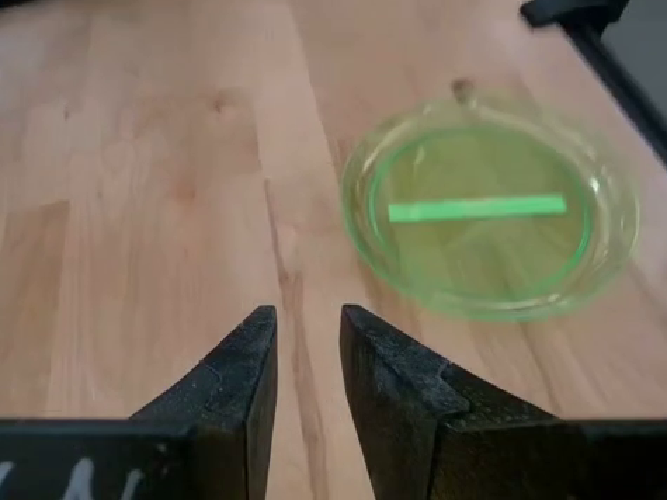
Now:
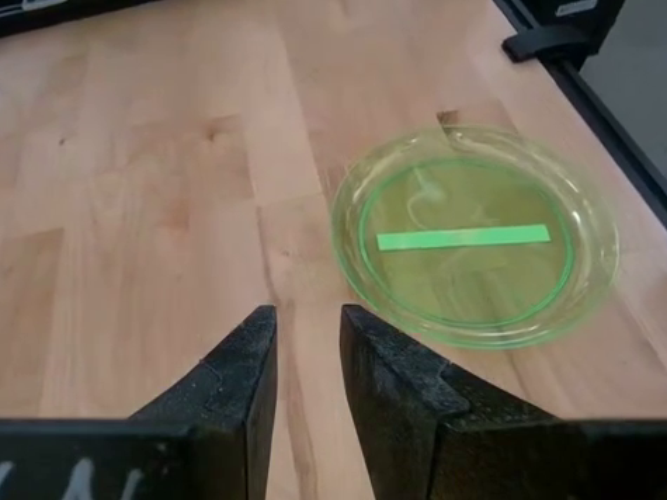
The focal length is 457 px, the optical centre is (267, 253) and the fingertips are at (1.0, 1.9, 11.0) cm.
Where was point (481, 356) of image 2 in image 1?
[493, 328]
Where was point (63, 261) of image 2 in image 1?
[70, 233]
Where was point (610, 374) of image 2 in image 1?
[626, 345]
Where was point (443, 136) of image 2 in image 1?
[456, 106]
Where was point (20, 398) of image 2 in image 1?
[28, 373]
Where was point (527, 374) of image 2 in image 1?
[540, 345]
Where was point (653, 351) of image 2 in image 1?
out of view
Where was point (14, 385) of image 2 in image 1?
[22, 361]
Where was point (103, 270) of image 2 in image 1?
[110, 241]
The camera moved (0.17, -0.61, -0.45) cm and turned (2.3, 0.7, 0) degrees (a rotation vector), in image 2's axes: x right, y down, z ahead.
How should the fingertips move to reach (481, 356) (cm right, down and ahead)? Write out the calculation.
Match in image 1: (493, 328)
Lens distortion: small
Corrected for the turn = (493, 328) rotated by (-2.3, -0.7, 0) degrees = (488, 346)
Shift in y = 346 - 356 = -10 px
Pixels from centre = 346 - 253 = 93 px
Depth = (focal length · move down - pixels from centre · move ahead) / shift = (457 · (-0.61) - 93 · (-0.45)) / (-10) = (-278.77 - (-41.85)) / (-10) = -236.92 / (-10) = 23.7 cm
Right of the camera = (x - centre x) · depth / focal length = (481 - 267) · 23.7 / 457 = 11.1 cm
Down from the camera = (y - centre y) · depth / focal length = (356 - 253) · 23.7 / 457 = 5.3 cm
Offset = (right, down, depth) - fingertips = (11.1, 5.3, 23.7) - (1.0, 1.9, 11.0) = (10.1, 3.4, 12.7) cm
Is that point where the fingertips would close? no
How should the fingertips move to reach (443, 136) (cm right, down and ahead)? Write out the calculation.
Match in image 1: (456, 106)
Lens distortion: small
Corrected for the turn = (456, 106) rotated by (-2.3, -0.7, 0) degrees = (447, 127)
Shift in y = 127 - 136 = -9 px, too small to triangulate
Depth by eye ≈ 31.7 cm
Right of the camera = (x - centre x) · depth / focal length = (443 - 267) · 31.7 / 457 = 12.2 cm
Down from the camera = (y - centre y) · depth / focal length = (136 - 253) · 31.7 / 457 = -8.1 cm
Offset = (right, down, depth) - fingertips = (12.2, -8.1, 31.7) - (1.0, 1.9, 11.0) = (11.2, -10.0, 20.7) cm
Is that point where the fingertips would close? no
